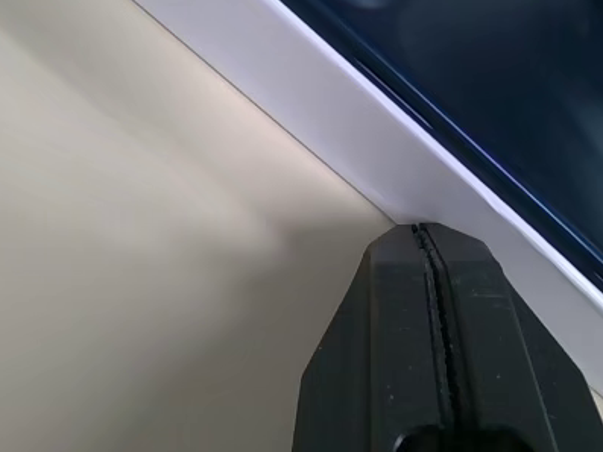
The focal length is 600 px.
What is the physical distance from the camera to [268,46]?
8.7cm

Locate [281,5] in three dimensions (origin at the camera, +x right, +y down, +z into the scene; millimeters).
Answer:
(-3, -31, 83)

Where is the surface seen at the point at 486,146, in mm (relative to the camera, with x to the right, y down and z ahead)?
(28, -12, 89)

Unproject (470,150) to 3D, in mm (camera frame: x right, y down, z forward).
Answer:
(26, -11, 88)

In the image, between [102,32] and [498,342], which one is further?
[102,32]

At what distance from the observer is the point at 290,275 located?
97mm

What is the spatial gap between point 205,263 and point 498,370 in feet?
0.157

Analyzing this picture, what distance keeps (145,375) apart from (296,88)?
0.151 ft

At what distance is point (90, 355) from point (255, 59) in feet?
0.156

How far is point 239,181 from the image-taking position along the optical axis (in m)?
0.099

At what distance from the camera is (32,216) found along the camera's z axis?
0.084 meters

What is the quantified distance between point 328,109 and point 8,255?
4.8 centimetres

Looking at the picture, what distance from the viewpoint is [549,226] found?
91mm

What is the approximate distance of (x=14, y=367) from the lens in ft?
0.255

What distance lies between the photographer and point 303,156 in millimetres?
105

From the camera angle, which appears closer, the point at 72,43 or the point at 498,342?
the point at 498,342

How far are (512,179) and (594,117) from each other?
0.031m

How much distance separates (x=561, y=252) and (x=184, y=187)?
0.199ft

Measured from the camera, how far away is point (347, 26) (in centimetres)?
8.4

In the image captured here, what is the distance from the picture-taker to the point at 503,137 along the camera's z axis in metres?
0.091

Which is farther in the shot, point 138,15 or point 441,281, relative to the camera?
point 138,15
